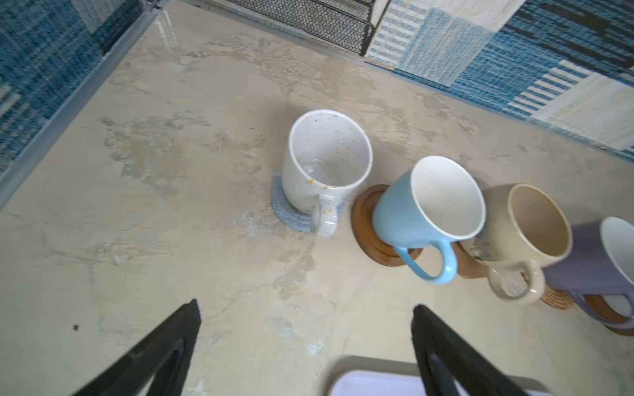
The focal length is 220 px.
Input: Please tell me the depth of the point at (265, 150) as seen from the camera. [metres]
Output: 0.326 metres
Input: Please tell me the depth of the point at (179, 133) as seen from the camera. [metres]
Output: 0.309 metres
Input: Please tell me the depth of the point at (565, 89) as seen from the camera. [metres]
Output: 0.454 metres
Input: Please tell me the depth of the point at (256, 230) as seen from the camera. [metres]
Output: 0.280 metres
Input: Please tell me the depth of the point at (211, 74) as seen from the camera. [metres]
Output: 0.360 metres
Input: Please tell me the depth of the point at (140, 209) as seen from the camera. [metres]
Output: 0.262 metres
